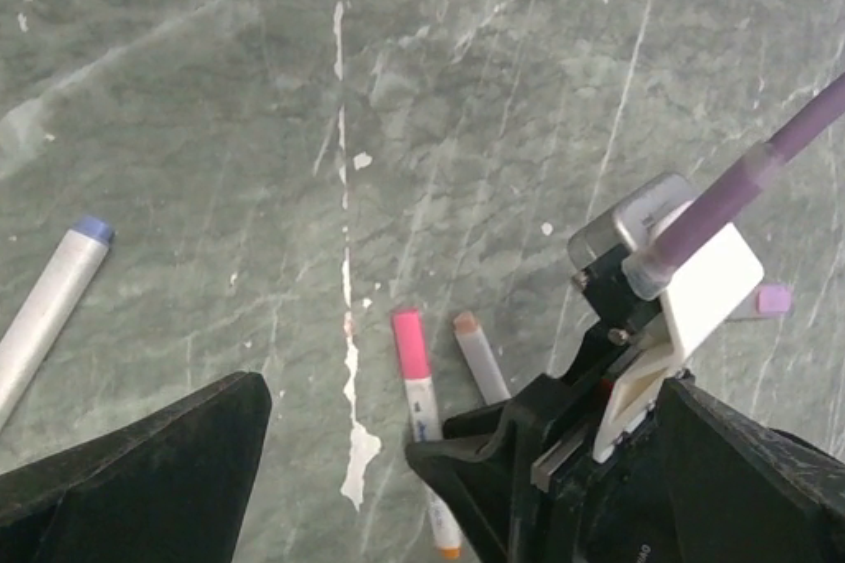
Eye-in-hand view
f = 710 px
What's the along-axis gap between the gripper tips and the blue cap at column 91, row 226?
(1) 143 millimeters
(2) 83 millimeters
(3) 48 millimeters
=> 2
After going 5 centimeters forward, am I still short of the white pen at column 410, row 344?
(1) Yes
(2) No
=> 1
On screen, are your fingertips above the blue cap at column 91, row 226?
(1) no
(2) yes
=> 1
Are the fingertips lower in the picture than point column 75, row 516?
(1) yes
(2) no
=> 2
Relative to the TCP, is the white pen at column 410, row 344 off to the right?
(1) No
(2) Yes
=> 1
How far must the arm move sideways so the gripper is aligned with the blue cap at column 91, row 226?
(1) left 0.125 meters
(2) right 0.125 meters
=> 1
